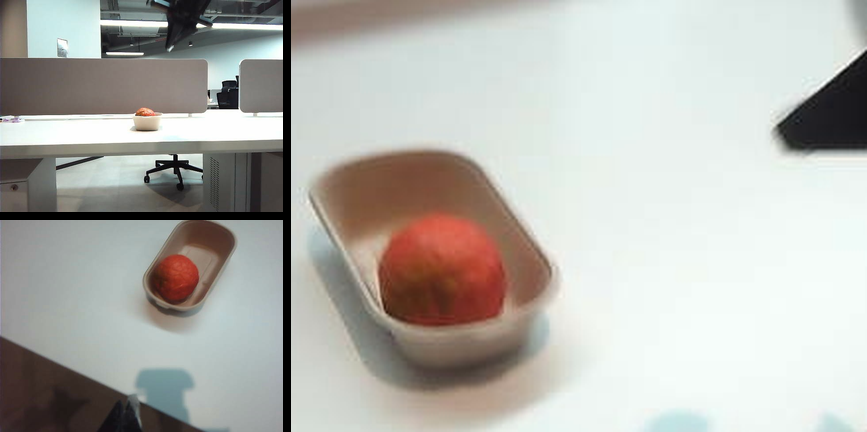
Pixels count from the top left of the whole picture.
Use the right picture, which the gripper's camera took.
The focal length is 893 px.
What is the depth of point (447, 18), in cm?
85.8
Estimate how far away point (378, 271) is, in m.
0.515
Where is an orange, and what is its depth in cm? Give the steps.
Position in the image: (441, 268)
Edges: (379, 277), (504, 264)
Apparent size = √((504 - 379)² + (277 - 264)²) = 126 px
True size ≈ 7.0 cm
Depth = focal length · true size / apparent size = 893 · 7.0 / 126 = 49.6 cm
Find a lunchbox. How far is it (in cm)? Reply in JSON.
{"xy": [340, 198], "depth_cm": 58.6}
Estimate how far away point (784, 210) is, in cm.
70.4
